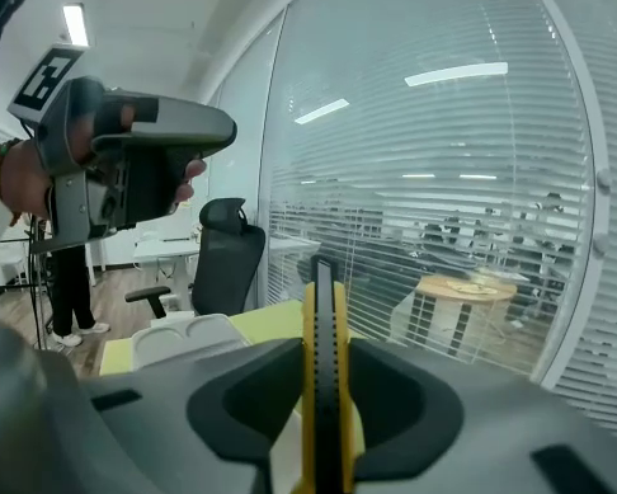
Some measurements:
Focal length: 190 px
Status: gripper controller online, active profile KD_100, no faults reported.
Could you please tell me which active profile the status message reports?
The active profile is KD_100.
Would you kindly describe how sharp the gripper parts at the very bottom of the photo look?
Somewhat blurry.
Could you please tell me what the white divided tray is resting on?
The white divided tray is resting on a yellow-green surface.
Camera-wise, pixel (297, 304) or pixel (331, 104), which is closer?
pixel (331, 104)
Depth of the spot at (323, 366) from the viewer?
about 4.0 inches
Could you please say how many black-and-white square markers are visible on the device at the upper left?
There is one black-and-white square marker visible.
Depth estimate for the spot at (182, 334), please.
about 12.0 inches
